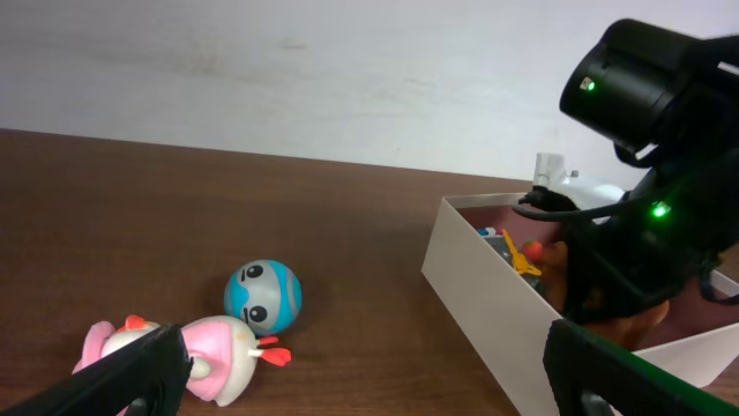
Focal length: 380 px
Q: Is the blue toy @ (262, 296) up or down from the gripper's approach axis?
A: down
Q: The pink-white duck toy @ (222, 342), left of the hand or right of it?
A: left
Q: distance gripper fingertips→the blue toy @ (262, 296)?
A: 19.4cm
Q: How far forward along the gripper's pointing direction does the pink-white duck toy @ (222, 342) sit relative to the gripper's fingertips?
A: 10.2cm
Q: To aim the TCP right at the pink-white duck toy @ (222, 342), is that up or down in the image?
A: down
